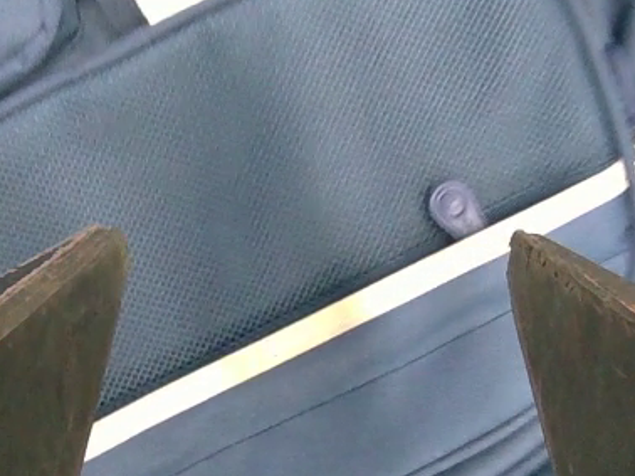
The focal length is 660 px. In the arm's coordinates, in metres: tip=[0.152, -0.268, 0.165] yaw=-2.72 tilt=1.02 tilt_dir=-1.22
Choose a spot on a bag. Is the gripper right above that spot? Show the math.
Bag: pixel (316, 150)
Spot straight below the gripper: (300, 253)
Error right in the picture ≈ 0.004 m
Error up in the picture ≈ 0.031 m
Picture right, in the arm's axes = (cos(yaw), sin(yaw)) = (cos(-2.72), sin(-2.72)) = (-0.912, -0.409)
Picture up, in the arm's axes = (-sin(yaw), cos(yaw)) = (0.409, -0.912)
Move = error right × picture right + error up × picture up = 0.004 × (-0.912, -0.409) + 0.031 × (0.409, -0.912) = (0.009, -0.030) m
New position = tip + move = (0.152, -0.268) + (0.009, -0.030) = (0.161, -0.298) m
Distance to move = √(0.009² + (-0.030)²) = 0.031 m
Lined up (within 0.02 m)? 0.031 ≥ 0.02, so no
